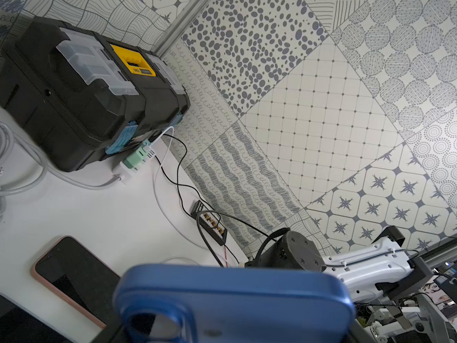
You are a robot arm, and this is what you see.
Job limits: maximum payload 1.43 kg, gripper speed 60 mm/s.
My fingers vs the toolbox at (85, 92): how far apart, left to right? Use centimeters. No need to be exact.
Maybe 24 centimeters to the left.
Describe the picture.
A white table holds a dark toolbox, a phone and some cables, with a blue phone-case-like object up close, a robot arm at the right and patterned tiles behind.
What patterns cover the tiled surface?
Mixed dots, stars, waves and circles
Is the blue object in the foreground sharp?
No, it's somewhat blurry
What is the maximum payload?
1.43 kg
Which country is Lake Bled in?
Slovenia
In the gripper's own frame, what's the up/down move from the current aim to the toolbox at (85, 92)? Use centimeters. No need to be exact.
4 centimeters up.
